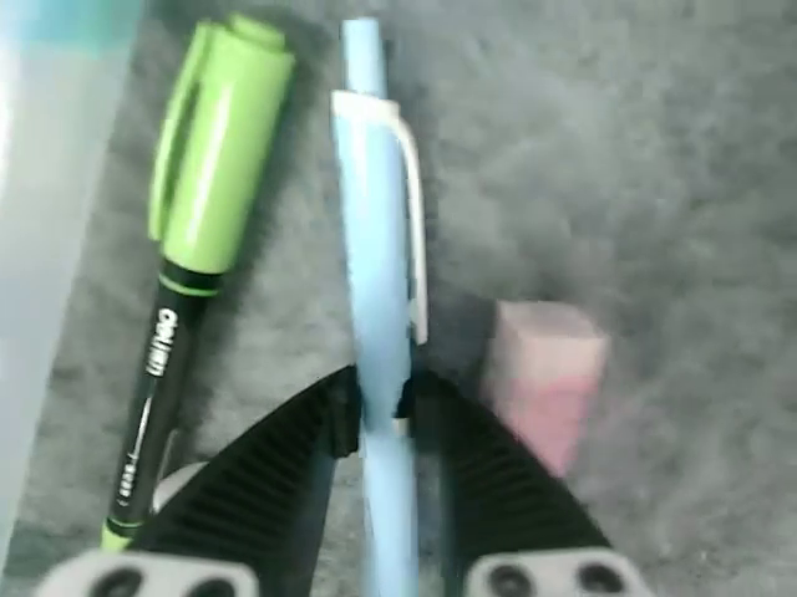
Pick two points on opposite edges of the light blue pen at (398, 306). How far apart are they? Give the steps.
Real size ≈ 1.5 cm
Opposite edges: (350, 310), (425, 305)
Size in the image = √((425 − 350)² + (310 − 305)²) = 75 px
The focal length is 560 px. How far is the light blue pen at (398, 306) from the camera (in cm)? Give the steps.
Distance from the camera = focal length × real size / size in the image = 560 × 1.5 / 75 = 11.2 cm
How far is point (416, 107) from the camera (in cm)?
10.0
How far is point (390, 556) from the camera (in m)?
0.132
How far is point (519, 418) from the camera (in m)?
0.111
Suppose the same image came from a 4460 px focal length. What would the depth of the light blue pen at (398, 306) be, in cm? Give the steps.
Distance from the camera = focal length × real size / size in the image = 4460 × 1.5 / 75 = 89.2 cm
